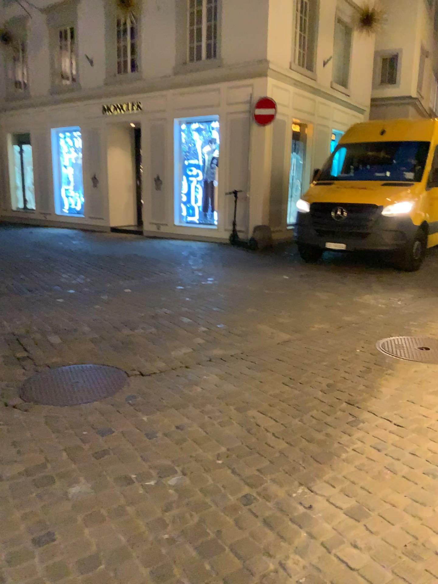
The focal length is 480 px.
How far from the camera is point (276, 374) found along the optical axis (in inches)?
138

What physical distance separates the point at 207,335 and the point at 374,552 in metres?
2.76

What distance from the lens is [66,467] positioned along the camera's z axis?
2330 millimetres

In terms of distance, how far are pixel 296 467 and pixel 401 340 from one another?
7.72 ft

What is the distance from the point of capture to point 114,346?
13.4 ft

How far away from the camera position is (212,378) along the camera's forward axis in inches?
135

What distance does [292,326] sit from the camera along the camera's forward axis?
4691 millimetres

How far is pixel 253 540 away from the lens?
5.99 feet

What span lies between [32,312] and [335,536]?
12.9 ft

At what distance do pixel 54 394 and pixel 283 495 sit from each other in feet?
5.78

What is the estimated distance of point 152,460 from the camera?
7.82 ft

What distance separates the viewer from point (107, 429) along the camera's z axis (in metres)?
2.72

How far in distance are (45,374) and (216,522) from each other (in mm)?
2059

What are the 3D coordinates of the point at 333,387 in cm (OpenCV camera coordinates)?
(77, 69, 324)

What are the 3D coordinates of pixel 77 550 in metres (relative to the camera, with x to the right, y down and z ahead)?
(-0.52, 0.97, 1.78)

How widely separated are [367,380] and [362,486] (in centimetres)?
127

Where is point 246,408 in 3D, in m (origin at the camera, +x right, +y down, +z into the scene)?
(0.17, 0.75, 2.95)

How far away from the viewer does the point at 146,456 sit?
2.43 m
